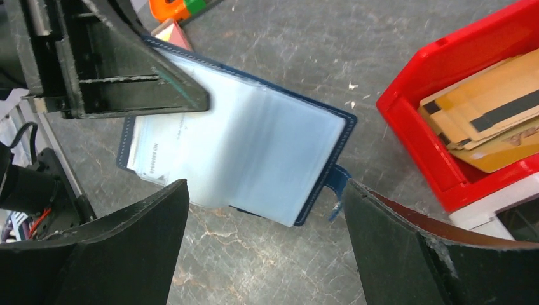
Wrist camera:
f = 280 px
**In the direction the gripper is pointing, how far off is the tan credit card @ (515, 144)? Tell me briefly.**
About 6.3 cm along the axis.

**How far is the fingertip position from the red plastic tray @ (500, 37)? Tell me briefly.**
About 24.2 cm straight-line.

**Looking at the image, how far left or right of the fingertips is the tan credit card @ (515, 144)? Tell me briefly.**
Should be 20.2 cm to the right.

